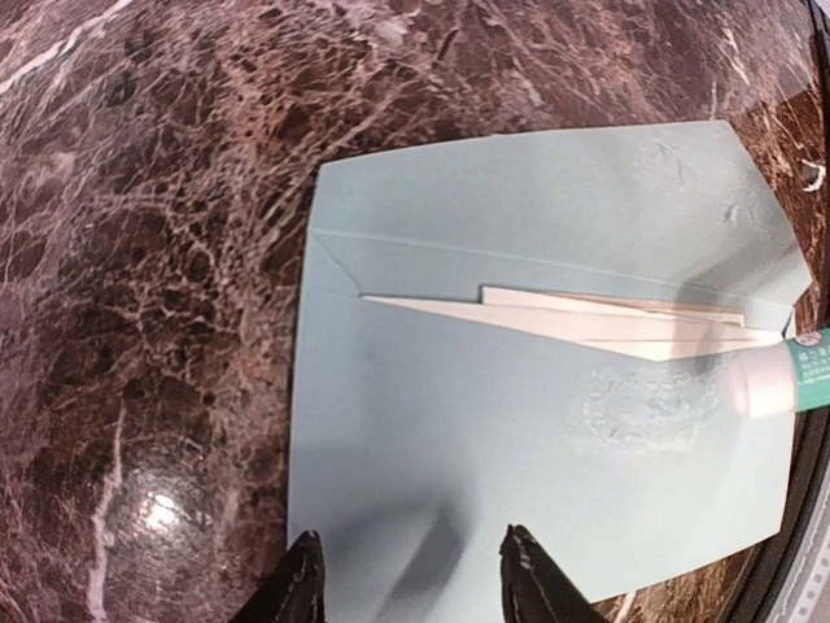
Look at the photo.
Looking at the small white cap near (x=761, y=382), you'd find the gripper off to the left in this shot.
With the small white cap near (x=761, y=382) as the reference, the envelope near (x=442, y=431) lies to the left in the picture.
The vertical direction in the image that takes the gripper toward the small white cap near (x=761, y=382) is up.
